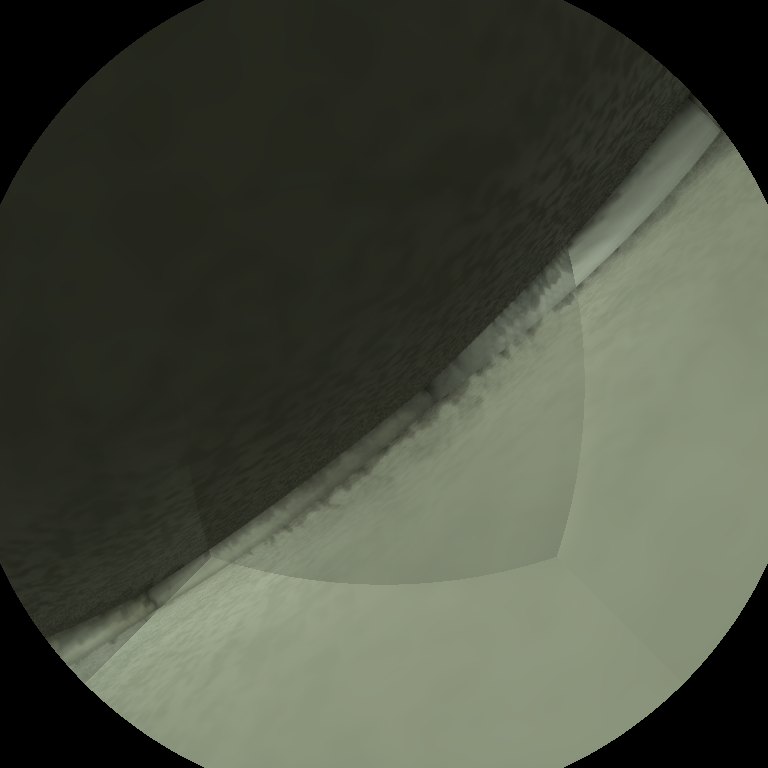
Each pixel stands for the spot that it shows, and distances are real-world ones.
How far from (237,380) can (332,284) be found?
0.243ft

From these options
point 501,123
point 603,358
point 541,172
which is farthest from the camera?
point 603,358

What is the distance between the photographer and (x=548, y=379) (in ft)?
0.916

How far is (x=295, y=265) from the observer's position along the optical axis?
91 millimetres

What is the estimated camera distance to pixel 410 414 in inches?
79.22

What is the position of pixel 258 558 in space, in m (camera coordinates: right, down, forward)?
(-0.444, 0.618, 0.681)

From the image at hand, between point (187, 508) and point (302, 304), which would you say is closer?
point (302, 304)

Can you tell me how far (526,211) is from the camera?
0.648 ft

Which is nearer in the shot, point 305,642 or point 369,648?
point 369,648

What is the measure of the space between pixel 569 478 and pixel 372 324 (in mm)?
176

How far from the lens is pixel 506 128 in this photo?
0.243ft

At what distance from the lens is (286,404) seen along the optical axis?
0.699ft

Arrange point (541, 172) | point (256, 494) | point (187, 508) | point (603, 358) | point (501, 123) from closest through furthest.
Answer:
point (501, 123)
point (541, 172)
point (603, 358)
point (187, 508)
point (256, 494)

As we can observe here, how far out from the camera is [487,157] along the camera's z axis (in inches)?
3.65

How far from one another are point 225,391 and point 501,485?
19.4 centimetres

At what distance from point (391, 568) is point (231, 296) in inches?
7.95

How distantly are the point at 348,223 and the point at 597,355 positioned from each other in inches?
10.20

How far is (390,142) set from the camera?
0.201 feet

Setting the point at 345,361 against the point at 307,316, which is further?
the point at 345,361

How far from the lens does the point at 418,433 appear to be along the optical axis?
3.175 ft

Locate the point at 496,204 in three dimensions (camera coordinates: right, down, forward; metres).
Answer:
(0.087, -0.138, 0.149)

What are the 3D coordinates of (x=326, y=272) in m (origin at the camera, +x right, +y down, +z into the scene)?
(-0.027, -0.052, 0.108)

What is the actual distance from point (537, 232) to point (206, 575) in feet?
7.419
